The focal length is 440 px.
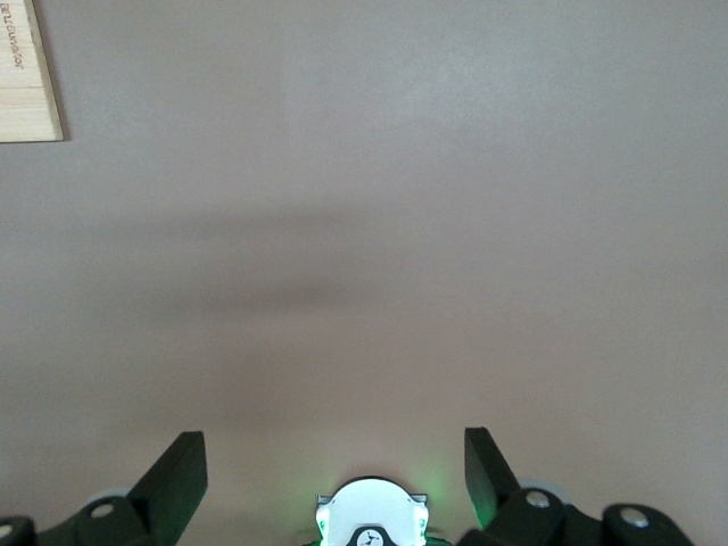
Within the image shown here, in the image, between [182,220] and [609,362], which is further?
[609,362]

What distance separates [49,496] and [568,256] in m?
0.943

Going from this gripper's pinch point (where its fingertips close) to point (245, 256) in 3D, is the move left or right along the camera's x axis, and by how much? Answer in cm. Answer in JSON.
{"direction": "left", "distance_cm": 16.2}

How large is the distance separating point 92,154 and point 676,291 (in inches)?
32.77

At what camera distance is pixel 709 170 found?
573 mm

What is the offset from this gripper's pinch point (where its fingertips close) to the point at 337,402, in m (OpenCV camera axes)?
(-0.035, 0.140, 0.527)

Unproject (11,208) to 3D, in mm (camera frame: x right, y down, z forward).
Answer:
(-496, -92, 610)

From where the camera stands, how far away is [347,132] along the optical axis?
0.572 meters

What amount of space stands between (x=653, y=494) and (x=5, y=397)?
3.523 feet

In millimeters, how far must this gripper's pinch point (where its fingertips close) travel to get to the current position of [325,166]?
470

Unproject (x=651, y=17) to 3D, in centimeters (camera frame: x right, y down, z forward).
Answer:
(34.1, -30.9, 52.3)

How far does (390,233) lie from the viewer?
0.610m

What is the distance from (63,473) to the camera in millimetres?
746

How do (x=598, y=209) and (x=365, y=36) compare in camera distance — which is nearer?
(x=365, y=36)

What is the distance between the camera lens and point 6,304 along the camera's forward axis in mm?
653

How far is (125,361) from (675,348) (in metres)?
0.834

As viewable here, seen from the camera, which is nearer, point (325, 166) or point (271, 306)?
point (325, 166)

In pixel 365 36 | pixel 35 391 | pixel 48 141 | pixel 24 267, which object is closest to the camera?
pixel 365 36

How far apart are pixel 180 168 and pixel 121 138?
0.279ft

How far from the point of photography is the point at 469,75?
0.548m

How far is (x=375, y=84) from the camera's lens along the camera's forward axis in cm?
55.3

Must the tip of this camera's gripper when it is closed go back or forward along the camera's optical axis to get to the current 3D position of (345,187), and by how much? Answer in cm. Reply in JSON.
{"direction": "forward", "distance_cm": 42.8}

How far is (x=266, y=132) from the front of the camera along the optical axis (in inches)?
22.60

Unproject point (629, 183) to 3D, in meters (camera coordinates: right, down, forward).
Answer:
(0.350, -0.121, 0.581)

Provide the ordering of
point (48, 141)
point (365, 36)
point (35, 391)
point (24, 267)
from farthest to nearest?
1. point (35, 391)
2. point (24, 267)
3. point (48, 141)
4. point (365, 36)

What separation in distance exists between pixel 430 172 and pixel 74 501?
820 millimetres

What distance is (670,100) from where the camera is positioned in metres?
0.550
